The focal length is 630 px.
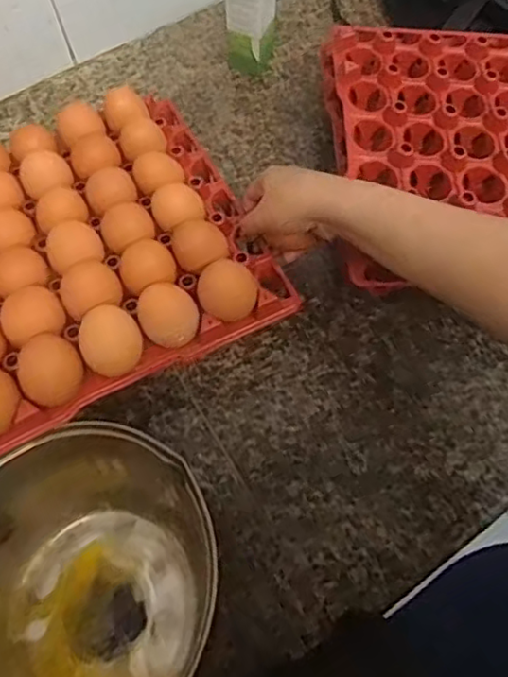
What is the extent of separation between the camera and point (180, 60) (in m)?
0.691

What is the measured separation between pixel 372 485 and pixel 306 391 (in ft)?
0.297

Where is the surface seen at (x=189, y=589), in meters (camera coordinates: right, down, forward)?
(-0.048, 0.177, 0.514)

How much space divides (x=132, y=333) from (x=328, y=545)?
0.759 ft

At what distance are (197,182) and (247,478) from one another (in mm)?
255

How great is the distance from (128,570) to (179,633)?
0.060 metres

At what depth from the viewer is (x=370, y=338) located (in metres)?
0.595

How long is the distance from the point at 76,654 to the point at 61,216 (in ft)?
1.061

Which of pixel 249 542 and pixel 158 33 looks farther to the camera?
pixel 158 33

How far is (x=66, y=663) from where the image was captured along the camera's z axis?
0.504 metres

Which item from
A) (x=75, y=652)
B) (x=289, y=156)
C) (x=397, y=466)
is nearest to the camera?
(x=75, y=652)

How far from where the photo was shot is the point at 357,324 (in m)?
0.599

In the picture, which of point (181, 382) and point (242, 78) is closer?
point (181, 382)

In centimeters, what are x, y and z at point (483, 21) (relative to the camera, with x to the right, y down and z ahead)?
(27.0, -36.9, 68.0)

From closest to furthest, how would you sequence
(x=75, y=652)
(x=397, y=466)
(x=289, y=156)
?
(x=75, y=652) < (x=397, y=466) < (x=289, y=156)

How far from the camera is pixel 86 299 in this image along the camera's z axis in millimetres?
485

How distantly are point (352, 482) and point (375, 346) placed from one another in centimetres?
11.8

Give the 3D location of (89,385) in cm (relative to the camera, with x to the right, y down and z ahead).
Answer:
(-12.2, 3.1, 48.1)

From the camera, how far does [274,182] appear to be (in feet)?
1.534

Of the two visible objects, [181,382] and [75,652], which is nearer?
[75,652]

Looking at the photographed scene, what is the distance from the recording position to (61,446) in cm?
49.6

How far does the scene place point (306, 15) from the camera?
708 millimetres

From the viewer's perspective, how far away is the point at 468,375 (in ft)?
1.925
